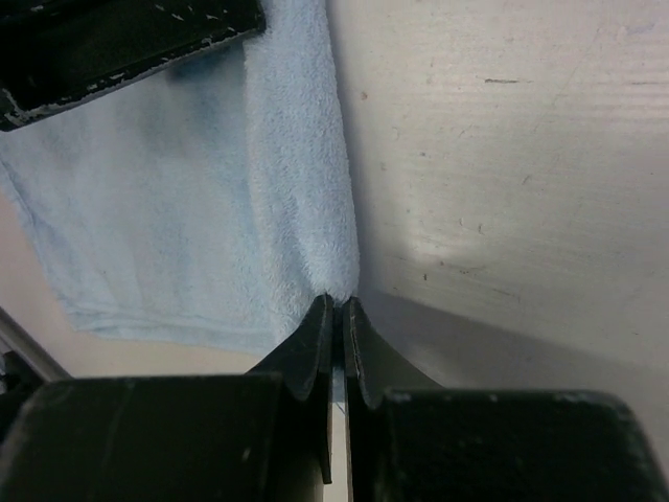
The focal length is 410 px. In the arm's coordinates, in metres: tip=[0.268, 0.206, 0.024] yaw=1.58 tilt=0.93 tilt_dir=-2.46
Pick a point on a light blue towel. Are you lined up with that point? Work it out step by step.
Light blue towel: pixel (184, 203)
Where the gripper would land if it went straight down: (368, 295)
Gap right in the image ≈ -0.106 m
Gap up in the image ≈ 0.032 m
Image right, in the arm's axes = (cos(yaw), sin(yaw)) = (cos(1.58), sin(1.58)) = (-0.009, 1.000)
Image up, in the arm's axes = (-sin(yaw), cos(yaw)) = (-1.000, -0.009)
Move = gap right · image right + gap up · image up = -0.106 · (-0.009, 1.000) + 0.032 · (-1.000, -0.009) = (-0.031, -0.106) m
New position = tip + move = (0.268, 0.206) + (-0.031, -0.106) = (0.237, 0.100) m
Distance to move = √((-0.031)² + (-0.106)²) = 0.110 m
Lined up (within 0.02 m)? 0.110 ≥ 0.02, so no
